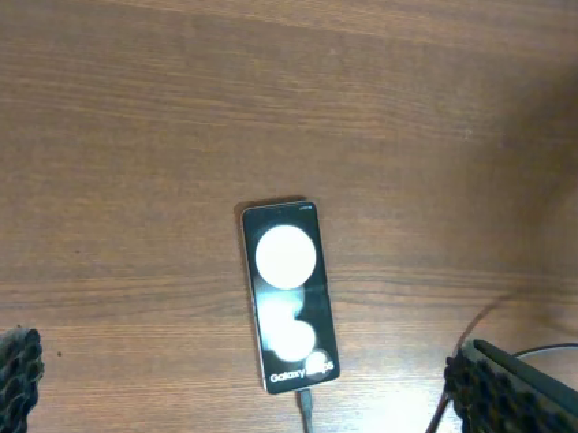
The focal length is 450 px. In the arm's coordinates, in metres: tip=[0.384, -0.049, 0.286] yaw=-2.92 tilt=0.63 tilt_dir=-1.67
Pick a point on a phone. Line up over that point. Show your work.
Phone: pixel (279, 224)
Going straight down, the gripper lands at: (175, 286)
Offset right in the picture ≈ 0.090 m
Offset up in the picture ≈ 0.055 m
Picture right, in the arm's axes = (cos(yaw), sin(yaw)) = (cos(-2.92), sin(-2.92)) = (-0.976, -0.220)
Picture up, in the arm's axes = (-sin(yaw), cos(yaw)) = (0.220, -0.976)
Move = offset right × picture right + offset up × picture up = 0.090 × (-0.976, -0.220) + 0.055 × (0.220, -0.976) = (-0.076, -0.073) m
Goal = tip + move = (0.384, -0.049) + (-0.076, -0.073) = (0.308, -0.122) m
Distance to move = √((-0.076)² + (-0.073)²) = 0.105 m
Lined up before the move (within 0.02 m)? 0.105 ≥ 0.02, so no
